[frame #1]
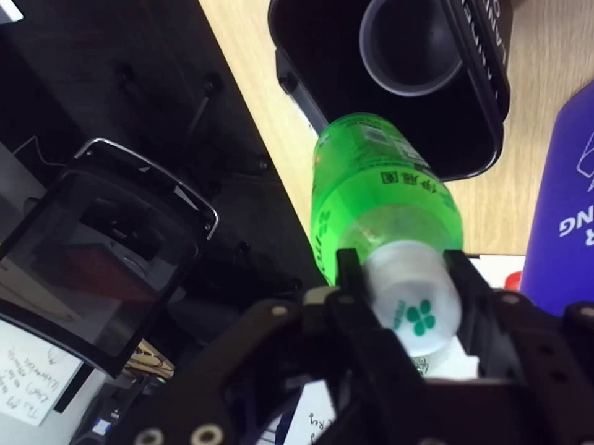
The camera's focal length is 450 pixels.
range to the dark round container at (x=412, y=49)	0.4 m
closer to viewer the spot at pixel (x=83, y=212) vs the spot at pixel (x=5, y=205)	The spot at pixel (x=83, y=212)
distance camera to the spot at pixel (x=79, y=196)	1.6 m
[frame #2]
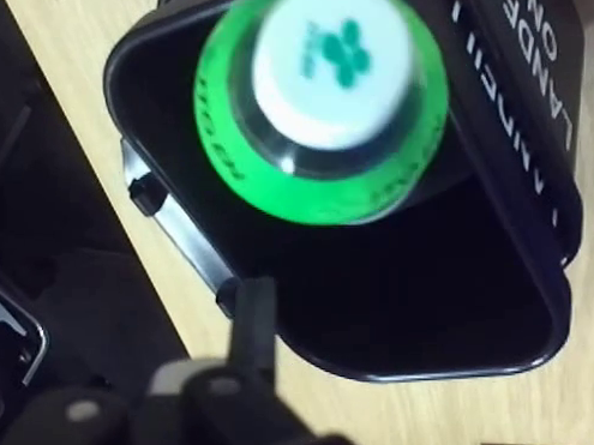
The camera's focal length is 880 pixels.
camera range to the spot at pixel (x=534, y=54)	0.4 m
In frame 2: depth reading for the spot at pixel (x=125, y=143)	0.3 m
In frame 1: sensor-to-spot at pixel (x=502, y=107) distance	0.3 m
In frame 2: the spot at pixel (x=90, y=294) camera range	2.2 m
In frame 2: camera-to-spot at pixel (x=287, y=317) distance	0.4 m
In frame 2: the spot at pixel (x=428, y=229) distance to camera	0.4 m
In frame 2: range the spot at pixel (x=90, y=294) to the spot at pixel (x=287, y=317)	1.9 m
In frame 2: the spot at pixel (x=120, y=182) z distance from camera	0.7 m
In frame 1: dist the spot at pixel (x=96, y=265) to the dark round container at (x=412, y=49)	1.4 m
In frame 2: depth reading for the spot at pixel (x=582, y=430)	0.7 m
